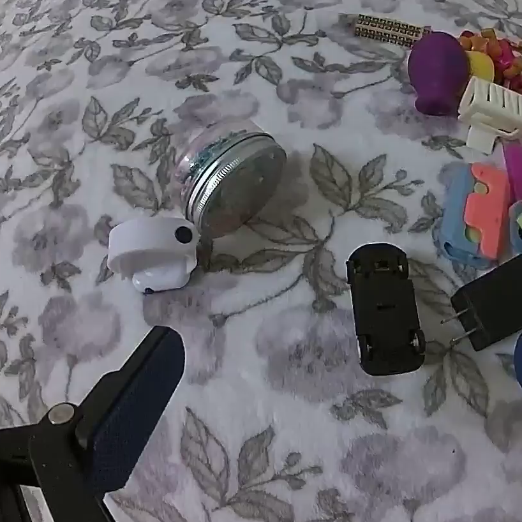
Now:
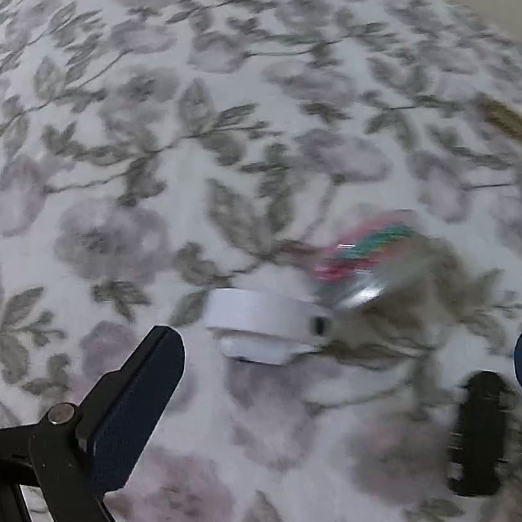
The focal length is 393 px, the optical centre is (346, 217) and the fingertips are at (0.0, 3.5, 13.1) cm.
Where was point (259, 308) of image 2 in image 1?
[138, 232]
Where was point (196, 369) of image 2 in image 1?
[120, 312]
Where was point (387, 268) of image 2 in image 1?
[221, 164]
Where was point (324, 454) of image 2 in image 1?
[235, 358]
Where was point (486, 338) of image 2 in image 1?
[382, 219]
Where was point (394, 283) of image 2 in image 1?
[229, 173]
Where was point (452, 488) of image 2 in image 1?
[368, 370]
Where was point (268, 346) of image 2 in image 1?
[165, 272]
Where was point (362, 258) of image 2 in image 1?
[203, 165]
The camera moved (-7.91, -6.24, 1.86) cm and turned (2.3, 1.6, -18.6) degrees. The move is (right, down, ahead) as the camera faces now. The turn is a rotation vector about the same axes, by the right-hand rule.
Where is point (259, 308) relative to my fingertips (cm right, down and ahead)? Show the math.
In image 1: (138, 232)
Lens distortion: too large to triangulate
Depth ~ 16.7 cm
Right of the camera ~ -3.8 cm
Down from the camera ~ 4.0 cm
From the fingertips = (right, down, depth) - fingertips = (-3.8, 4.0, 16.7) - (0.0, 3.5, 13.1) = (-3.8, 0.5, 3.6) cm
Between the fingers? no
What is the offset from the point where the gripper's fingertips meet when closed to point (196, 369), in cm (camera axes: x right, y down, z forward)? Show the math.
In image 1: (120, 312)
Lens distortion: too large to triangulate
Depth ~ 18.5 cm
Right of the camera ~ -7.9 cm
Down from the camera ~ 8.0 cm
From the fingertips = (right, down, depth) - fingertips = (-7.9, 8.0, 18.5) - (0.0, 3.5, 13.1) = (-7.9, 4.5, 5.4) cm
Between the fingers? no
